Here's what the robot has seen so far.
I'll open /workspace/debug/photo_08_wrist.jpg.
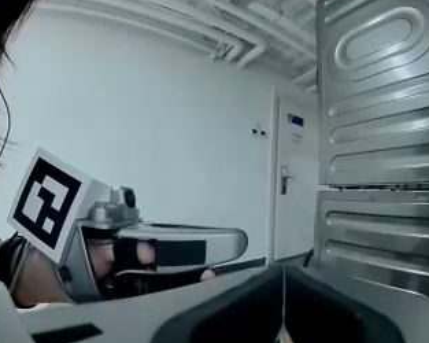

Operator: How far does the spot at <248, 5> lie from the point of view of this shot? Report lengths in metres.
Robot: 1.50 metres from the camera.
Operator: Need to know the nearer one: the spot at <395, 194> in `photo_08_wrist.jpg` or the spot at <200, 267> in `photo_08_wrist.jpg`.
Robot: Pretty sure it's the spot at <200, 267> in `photo_08_wrist.jpg`.
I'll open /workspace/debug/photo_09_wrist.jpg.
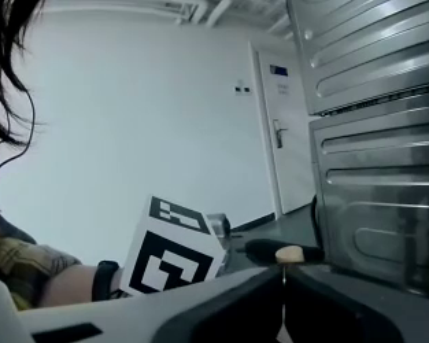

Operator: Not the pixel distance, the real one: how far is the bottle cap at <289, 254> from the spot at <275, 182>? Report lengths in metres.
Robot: Around 2.04 metres, point to point.
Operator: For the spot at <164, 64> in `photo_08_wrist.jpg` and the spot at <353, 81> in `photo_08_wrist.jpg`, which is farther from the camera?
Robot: The spot at <164, 64> in `photo_08_wrist.jpg` is further away.
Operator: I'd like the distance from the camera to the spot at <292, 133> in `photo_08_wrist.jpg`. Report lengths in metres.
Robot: It's 2.31 metres away.
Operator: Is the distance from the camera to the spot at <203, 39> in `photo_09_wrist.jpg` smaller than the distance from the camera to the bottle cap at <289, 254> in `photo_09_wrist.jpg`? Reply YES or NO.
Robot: NO
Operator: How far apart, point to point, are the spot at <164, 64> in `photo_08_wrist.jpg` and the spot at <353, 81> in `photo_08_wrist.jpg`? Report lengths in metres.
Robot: 1.76 metres or so.
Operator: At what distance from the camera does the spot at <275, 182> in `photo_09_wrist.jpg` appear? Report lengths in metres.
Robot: Looks like 2.16 metres.
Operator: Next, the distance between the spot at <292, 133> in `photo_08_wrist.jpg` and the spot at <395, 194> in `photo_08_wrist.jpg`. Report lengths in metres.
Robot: I'd say 2.07 metres.
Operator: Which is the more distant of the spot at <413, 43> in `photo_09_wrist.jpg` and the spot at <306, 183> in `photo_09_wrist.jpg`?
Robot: The spot at <306, 183> in `photo_09_wrist.jpg` sits farther back.
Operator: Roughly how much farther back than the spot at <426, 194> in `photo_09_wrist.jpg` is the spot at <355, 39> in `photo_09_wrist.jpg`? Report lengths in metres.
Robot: About 0.09 metres further away.
